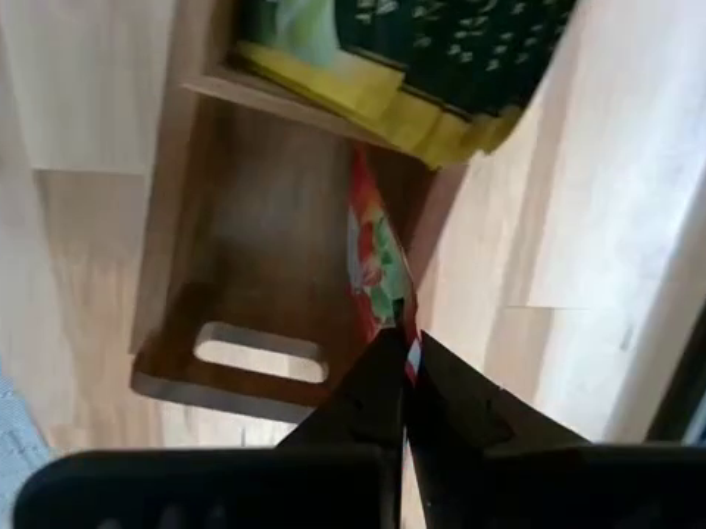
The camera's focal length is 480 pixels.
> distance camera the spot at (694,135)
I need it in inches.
7.2
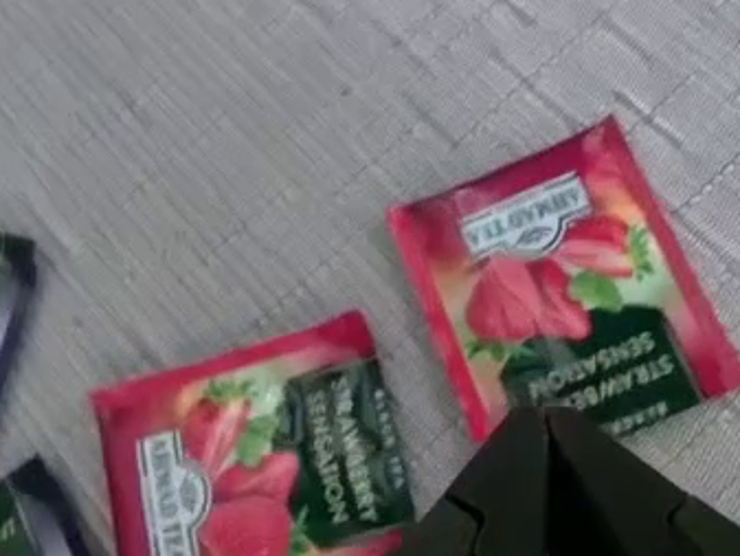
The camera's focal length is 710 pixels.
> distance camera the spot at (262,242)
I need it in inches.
8.0
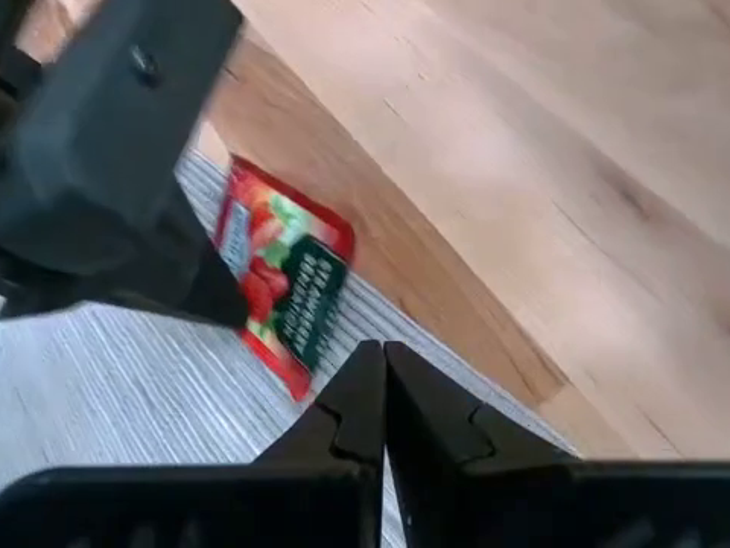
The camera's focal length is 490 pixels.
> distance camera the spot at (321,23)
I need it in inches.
7.7
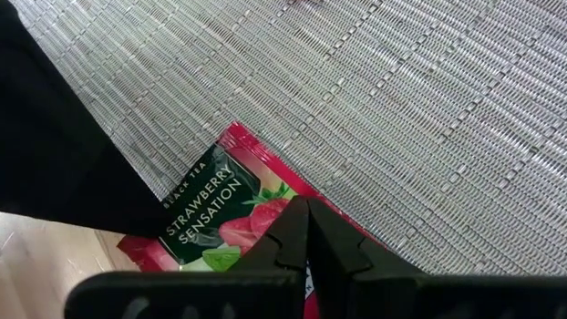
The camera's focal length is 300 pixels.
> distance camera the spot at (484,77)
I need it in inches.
4.2
